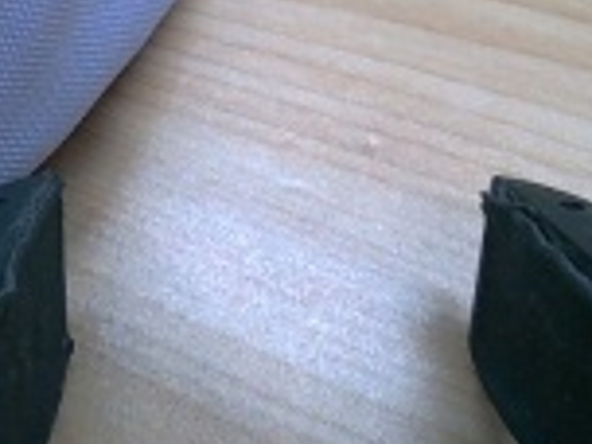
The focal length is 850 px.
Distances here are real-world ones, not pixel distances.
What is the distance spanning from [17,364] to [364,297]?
0.052 m

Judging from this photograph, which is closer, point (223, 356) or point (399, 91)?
point (223, 356)

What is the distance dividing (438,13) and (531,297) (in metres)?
0.068

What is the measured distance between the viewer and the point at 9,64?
9.3cm

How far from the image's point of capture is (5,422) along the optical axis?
0.069m

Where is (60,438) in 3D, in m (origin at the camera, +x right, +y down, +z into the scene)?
(-0.029, 0.026, 0.100)

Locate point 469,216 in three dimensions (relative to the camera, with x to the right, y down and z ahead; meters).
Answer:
(0.023, -0.001, 0.120)

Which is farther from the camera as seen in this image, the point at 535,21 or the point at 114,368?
the point at 535,21

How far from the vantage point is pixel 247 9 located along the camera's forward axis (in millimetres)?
135

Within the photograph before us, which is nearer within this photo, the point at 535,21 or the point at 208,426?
the point at 208,426

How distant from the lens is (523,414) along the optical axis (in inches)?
3.34

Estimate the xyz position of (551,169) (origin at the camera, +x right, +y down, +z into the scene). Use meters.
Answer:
(0.036, -0.007, 0.124)

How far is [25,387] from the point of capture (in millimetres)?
74

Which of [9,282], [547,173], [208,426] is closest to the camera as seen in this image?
[9,282]

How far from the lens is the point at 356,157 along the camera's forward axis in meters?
0.123

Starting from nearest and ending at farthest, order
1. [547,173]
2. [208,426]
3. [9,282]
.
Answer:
[9,282] < [208,426] < [547,173]

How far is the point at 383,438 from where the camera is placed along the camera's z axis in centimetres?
10.4

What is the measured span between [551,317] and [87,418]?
55 millimetres

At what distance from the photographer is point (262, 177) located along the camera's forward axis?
0.394ft

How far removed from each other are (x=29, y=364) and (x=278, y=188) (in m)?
0.052

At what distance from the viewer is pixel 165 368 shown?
0.346 ft

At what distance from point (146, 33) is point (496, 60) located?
5.4 centimetres

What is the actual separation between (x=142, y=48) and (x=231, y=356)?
0.171 feet
